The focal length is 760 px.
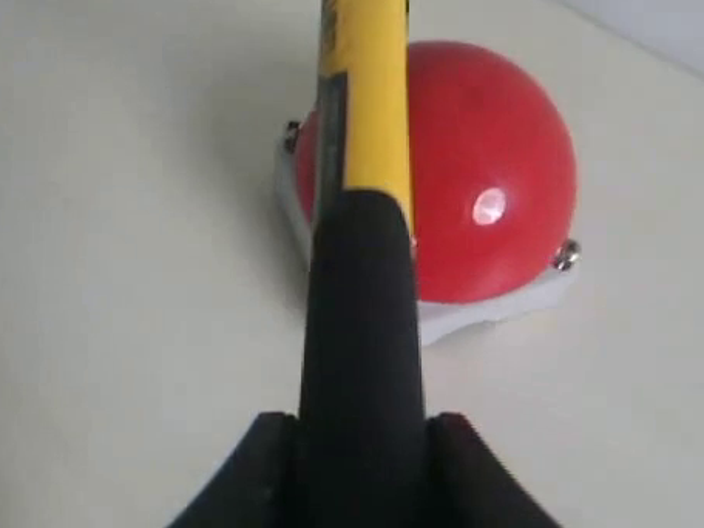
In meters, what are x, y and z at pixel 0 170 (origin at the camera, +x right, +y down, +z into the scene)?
(-0.129, -0.034, 0.282)

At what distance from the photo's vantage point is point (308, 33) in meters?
0.332

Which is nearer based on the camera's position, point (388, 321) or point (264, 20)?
point (388, 321)

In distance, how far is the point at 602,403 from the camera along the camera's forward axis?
0.266m

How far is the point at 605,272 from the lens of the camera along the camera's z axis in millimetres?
295

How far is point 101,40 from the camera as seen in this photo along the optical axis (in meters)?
0.317

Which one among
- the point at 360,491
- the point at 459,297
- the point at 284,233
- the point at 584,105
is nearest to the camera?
the point at 360,491

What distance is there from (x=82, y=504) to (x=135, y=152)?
0.131 m

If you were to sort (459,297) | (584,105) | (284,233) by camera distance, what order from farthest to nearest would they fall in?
(584,105) → (284,233) → (459,297)

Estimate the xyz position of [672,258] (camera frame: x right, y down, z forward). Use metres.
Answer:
(0.127, -0.002, 0.302)

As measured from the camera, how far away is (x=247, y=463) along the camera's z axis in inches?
3.54

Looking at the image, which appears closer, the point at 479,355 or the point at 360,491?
the point at 360,491

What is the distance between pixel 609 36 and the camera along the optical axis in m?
0.358

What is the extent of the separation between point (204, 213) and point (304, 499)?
20.5cm

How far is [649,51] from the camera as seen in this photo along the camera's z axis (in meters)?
0.352

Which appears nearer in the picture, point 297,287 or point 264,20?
point 297,287

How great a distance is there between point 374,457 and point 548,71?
0.291 metres

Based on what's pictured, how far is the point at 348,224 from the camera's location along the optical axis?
111 mm

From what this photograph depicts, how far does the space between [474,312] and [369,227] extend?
0.162m

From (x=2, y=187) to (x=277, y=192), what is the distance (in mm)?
99

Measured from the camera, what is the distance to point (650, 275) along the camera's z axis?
297 millimetres

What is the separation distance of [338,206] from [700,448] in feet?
0.671

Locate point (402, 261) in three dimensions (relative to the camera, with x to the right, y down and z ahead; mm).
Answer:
(7, 0, 111)
